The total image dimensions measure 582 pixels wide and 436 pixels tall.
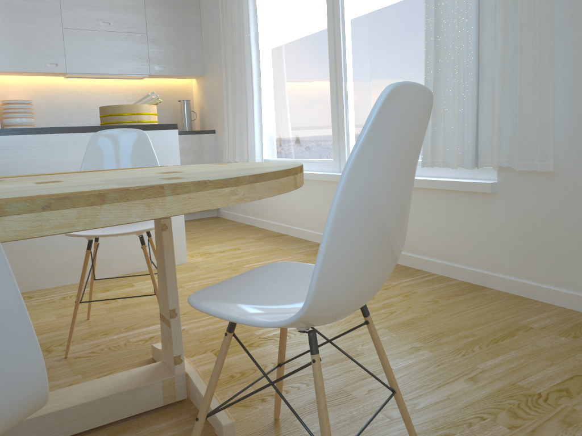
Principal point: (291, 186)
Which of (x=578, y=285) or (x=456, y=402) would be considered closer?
(x=456, y=402)

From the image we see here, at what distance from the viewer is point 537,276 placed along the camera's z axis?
234 centimetres

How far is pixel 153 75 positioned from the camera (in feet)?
17.3

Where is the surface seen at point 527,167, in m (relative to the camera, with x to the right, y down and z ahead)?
(1.05, -0.08, 2.23)

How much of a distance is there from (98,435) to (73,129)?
2.05 m

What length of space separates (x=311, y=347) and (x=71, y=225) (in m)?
0.50

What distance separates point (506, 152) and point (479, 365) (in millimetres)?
1007

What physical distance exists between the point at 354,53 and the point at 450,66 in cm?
104

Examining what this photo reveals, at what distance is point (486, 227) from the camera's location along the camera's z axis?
2557 mm

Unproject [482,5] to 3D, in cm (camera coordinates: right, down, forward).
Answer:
(89, -84, 235)

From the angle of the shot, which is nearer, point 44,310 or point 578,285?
point 578,285

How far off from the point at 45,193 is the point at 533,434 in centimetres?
133

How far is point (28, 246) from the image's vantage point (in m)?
2.93

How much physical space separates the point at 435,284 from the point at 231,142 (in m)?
2.72

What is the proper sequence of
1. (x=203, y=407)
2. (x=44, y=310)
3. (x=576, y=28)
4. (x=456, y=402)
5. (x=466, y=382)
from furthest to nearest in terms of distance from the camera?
(x=44, y=310)
(x=576, y=28)
(x=466, y=382)
(x=456, y=402)
(x=203, y=407)

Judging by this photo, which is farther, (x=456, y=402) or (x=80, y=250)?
(x=80, y=250)

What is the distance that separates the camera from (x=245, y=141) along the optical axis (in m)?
4.56

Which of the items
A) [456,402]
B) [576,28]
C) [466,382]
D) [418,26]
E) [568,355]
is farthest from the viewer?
[418,26]

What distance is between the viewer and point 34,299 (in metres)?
2.77

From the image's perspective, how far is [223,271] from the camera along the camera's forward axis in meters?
3.16

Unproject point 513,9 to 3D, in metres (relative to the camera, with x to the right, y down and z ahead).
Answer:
(0.99, -0.79, 2.24)

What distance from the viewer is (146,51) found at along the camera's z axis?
5192 mm

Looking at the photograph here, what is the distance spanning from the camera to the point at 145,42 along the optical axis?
5178mm
